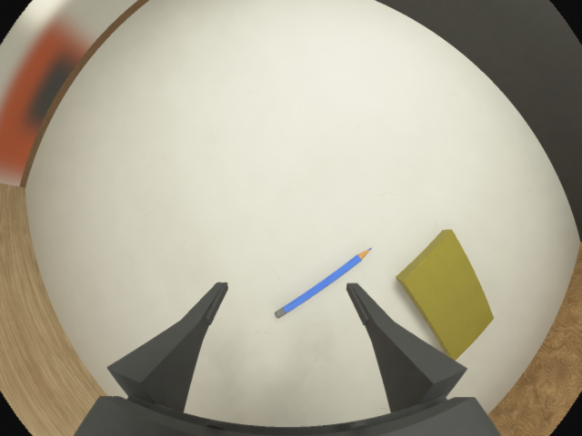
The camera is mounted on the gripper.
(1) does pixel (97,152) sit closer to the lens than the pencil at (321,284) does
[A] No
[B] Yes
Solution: A
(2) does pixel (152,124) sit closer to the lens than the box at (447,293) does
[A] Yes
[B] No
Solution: B
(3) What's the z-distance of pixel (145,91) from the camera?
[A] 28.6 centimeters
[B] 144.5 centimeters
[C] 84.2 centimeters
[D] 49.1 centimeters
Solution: A
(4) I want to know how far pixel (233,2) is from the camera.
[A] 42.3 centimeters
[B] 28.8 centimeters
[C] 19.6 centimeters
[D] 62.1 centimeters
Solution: B
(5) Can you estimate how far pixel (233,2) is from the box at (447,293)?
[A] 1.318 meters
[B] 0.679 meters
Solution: B
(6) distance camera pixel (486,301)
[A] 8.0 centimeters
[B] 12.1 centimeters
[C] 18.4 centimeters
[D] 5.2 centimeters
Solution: C
